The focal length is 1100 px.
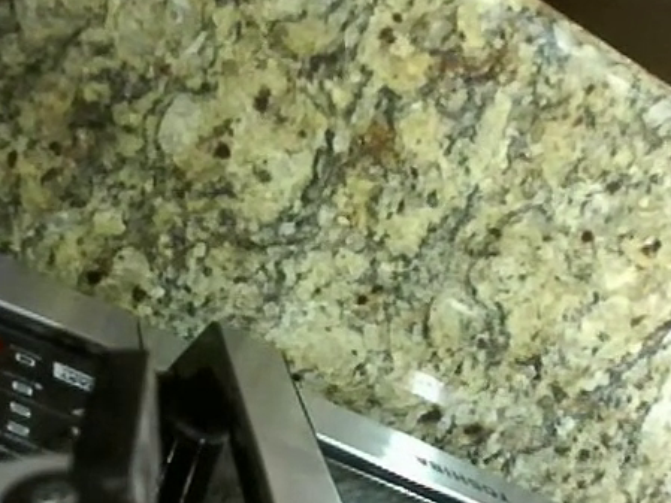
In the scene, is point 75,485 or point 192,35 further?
point 192,35

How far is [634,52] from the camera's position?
1054 mm

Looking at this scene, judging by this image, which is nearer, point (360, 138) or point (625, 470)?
point (360, 138)

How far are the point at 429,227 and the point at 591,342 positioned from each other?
10.1cm

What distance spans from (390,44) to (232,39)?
6.5 cm

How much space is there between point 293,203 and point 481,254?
8.9 cm

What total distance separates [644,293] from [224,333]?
0.772ft

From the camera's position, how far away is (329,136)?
46.1cm

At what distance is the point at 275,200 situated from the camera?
46.6cm

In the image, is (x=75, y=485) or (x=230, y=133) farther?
(x=230, y=133)

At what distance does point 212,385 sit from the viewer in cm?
34.2

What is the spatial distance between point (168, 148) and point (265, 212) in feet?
0.165

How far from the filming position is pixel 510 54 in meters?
0.463

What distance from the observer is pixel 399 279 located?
19.33 inches

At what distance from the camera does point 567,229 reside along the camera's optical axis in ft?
1.633

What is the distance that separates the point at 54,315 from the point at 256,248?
123mm

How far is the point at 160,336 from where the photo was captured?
0.444m

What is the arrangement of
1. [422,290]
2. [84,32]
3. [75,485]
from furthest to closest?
[422,290] → [84,32] → [75,485]

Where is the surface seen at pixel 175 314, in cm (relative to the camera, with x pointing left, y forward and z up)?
(7.0, 47.4, -2.7)

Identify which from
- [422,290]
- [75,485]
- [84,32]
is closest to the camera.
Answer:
[75,485]

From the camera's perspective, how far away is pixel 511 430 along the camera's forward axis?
0.529 meters

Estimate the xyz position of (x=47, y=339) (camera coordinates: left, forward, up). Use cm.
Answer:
(9.6, 35.8, -2.9)

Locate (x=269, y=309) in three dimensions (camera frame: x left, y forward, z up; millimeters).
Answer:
(30, 483, -26)
